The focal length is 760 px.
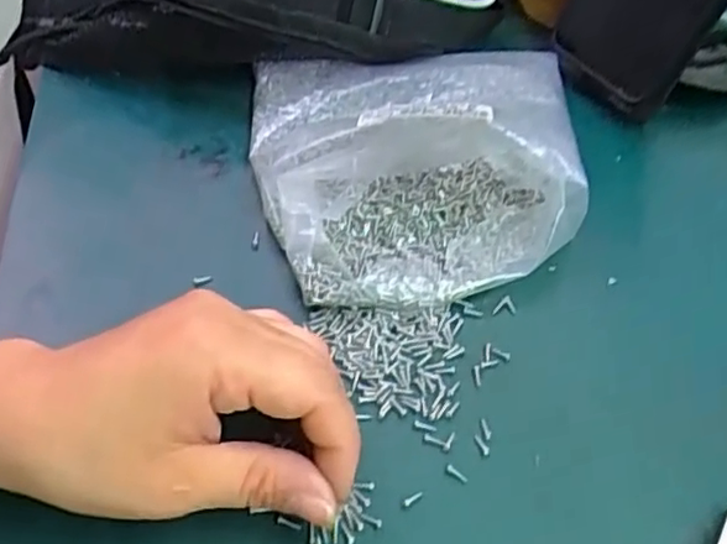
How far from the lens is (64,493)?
233 millimetres

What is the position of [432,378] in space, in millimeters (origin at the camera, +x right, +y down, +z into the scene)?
(27, 43, 302)

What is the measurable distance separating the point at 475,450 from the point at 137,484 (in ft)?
0.409

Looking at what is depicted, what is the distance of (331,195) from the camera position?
0.360m

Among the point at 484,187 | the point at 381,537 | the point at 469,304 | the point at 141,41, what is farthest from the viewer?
the point at 141,41

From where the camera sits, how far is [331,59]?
0.400 metres

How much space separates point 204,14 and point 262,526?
25.7 cm

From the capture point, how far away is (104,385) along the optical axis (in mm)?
225

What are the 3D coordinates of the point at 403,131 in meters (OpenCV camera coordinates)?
(0.018, -0.062, 0.336)

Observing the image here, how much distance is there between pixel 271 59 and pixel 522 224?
0.163 meters

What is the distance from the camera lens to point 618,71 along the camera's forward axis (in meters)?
0.527

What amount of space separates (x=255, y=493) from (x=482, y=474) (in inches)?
3.50

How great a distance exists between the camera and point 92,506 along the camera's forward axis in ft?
0.769

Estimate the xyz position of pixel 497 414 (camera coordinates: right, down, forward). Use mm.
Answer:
(52, 56, 296)

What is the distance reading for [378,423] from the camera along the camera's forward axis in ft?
0.957

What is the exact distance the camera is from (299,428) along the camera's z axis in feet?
0.791

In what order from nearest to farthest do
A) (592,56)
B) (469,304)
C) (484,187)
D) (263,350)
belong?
(263,350) → (469,304) → (484,187) → (592,56)

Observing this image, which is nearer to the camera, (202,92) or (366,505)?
(366,505)

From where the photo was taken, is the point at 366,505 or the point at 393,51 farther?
the point at 393,51

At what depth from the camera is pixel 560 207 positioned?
0.331 metres

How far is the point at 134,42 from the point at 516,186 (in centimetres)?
23.3

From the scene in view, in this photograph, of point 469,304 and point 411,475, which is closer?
point 411,475

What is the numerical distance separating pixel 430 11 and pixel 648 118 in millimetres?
131
